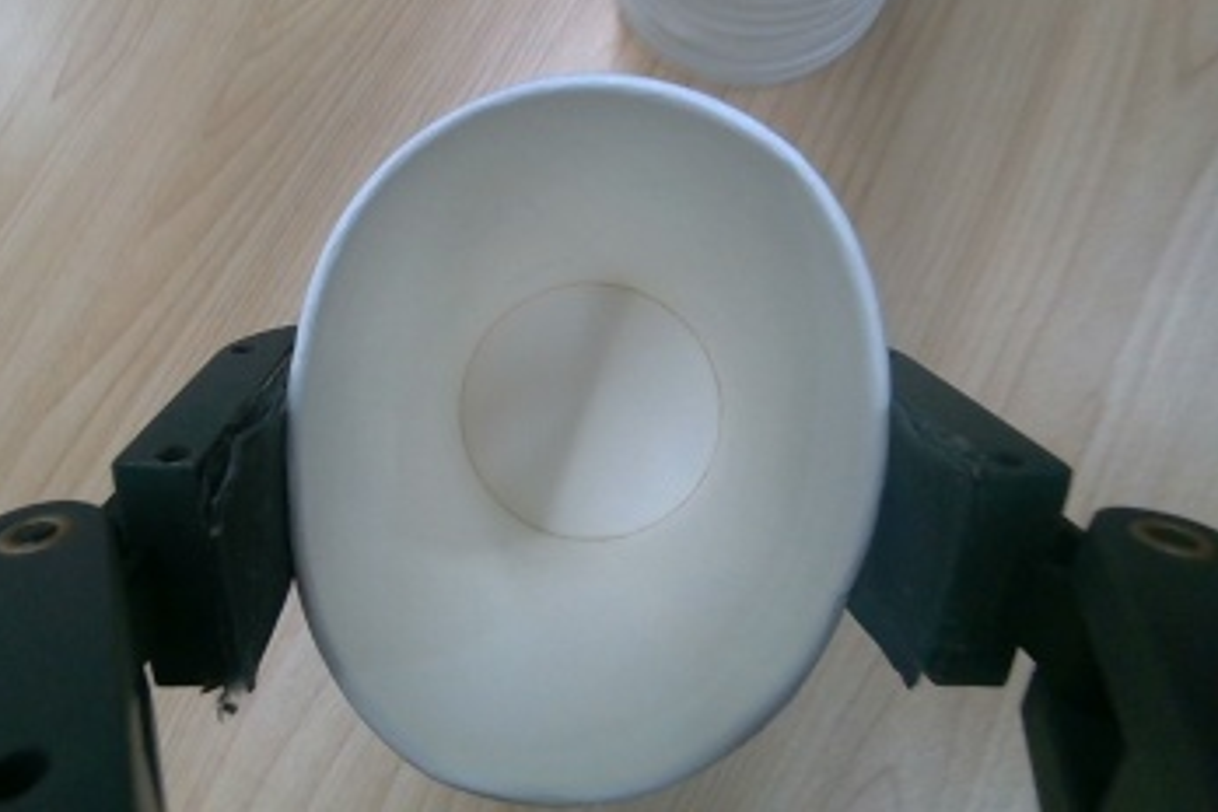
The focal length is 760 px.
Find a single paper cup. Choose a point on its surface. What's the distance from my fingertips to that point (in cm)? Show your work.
Where the fingertips would meet: at (575, 406), depth ≈ 11.2 cm
Single paper cup: at (586, 428), depth ≈ 13.8 cm
Ahead = object depth − fingertip depth = 13.8 − 11.2 = 2.6 cm
Right of the fingertips ≈ 0.4 cm
Down from the fingertips ≈ 0.5 cm
Distance = √(ahead² + right² + down²) = √(2.6² + 0.4² + 0.5²) = 2.7 cm
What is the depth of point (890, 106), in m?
0.194
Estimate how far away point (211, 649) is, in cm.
7.4
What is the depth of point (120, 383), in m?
0.214
